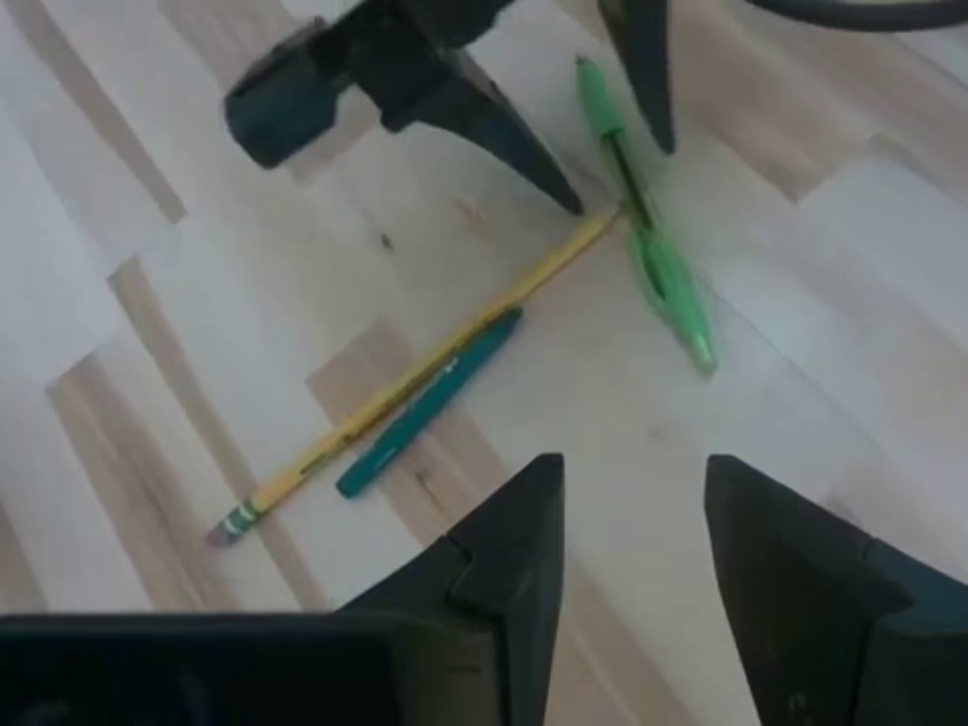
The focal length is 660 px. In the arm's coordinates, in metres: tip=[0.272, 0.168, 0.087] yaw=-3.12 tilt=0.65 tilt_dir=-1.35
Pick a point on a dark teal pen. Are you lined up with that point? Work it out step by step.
Dark teal pen: pixel (458, 372)
Where the gripper would land if it went straight down: (658, 516)
Offset right in the picture ≈ -0.068 m
Offset up in the picture ≈ 0.050 m
Picture right, in the arm's axes = (cos(yaw), sin(yaw)) = (cos(-3.12), sin(-3.12)) = (-1.000, -0.022)
Picture up, in the arm's axes = (-sin(yaw), cos(yaw)) = (0.022, -1.000)
Move = offset right · picture right + offset up · picture up = -0.068 · (-1.000, -0.022) + 0.050 · (0.022, -1.000) = (0.069, -0.049) m
Goal = tip + move = (0.272, 0.168) + (0.069, -0.049) = (0.341, 0.119) m
Distance to move = √(0.069² + (-0.049)²) = 0.085 m
Lined up (within 0.02 m)? 0.085 ≥ 0.02, so no
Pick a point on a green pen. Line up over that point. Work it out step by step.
Green pen: pixel (664, 275)
Where the gripper would land if it went straight down: (658, 516)
Offset right in the picture ≈ 0.005 m
Offset up in the picture ≈ 0.084 m
Picture right, in the arm's axes = (cos(yaw), sin(yaw)) = (cos(-3.12), sin(-3.12)) = (-1.000, -0.022)
Picture up, in the arm's axes = (-sin(yaw), cos(yaw)) = (0.022, -1.000)
Move = offset right · picture right + offset up · picture up = 0.005 · (-1.000, -0.022) + 0.084 · (0.022, -1.000) = (-0.003, -0.084) m
Goal = tip + move = (0.272, 0.168) + (-0.003, -0.084) = (0.269, 0.084) m
Distance to move = √((-0.003)² + (-0.084)²) = 0.084 m
Lined up before the move (within 0.02 m)? 0.084 ≥ 0.02, so no
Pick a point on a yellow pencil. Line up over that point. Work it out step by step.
Yellow pencil: pixel (257, 505)
Where the gripper would land if it went straight down: (658, 516)
Offset right in the picture ≈ -0.142 m
Offset up in the picture ≈ 0.005 m
Picture right, in the arm's axes = (cos(yaw), sin(yaw)) = (cos(-3.12), sin(-3.12)) = (-1.000, -0.022)
Picture up, in the arm's axes = (-sin(yaw), cos(yaw)) = (0.022, -1.000)
Move = offset right · picture right + offset up · picture up = -0.142 · (-1.000, -0.022) + 0.005 · (0.022, -1.000) = (0.142, -0.002) m
Goal = tip + move = (0.272, 0.168) + (0.142, -0.002) = (0.414, 0.166) m
Distance to move = √(0.142² + (-0.002)²) = 0.142 m
Lined up before the move (within 0.02 m)? 0.142 ≥ 0.02, so no
